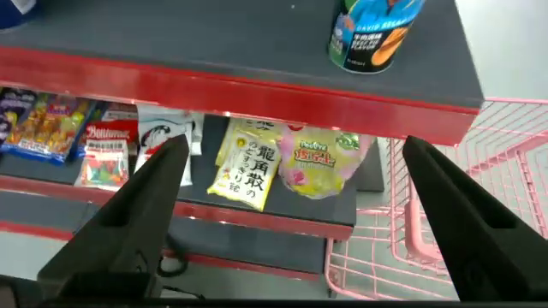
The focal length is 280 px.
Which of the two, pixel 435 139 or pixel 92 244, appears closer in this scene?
pixel 92 244

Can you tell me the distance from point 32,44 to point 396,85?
334mm

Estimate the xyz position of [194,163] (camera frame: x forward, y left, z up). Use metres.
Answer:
(0.660, 0.180, -0.021)

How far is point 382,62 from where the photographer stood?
24.0cm

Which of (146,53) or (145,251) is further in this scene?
(146,53)

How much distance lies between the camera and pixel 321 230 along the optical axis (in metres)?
0.62

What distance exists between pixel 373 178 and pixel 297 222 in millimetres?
659

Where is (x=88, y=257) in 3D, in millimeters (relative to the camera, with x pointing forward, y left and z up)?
(67, 44, -25)

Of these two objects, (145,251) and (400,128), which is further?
(400,128)

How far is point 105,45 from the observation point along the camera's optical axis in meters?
0.26

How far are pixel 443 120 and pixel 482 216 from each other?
19.9cm

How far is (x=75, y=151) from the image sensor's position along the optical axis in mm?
662

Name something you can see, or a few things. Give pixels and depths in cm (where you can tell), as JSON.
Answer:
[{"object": "green can", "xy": [372, 29], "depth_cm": 21.3}, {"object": "pink wire cart", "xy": [421, 243]}]

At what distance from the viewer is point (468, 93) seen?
0.24 m

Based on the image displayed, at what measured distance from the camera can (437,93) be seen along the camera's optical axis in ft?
0.80

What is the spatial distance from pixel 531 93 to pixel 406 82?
1.89 metres

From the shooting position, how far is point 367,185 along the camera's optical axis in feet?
3.75

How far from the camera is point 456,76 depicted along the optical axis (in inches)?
9.95
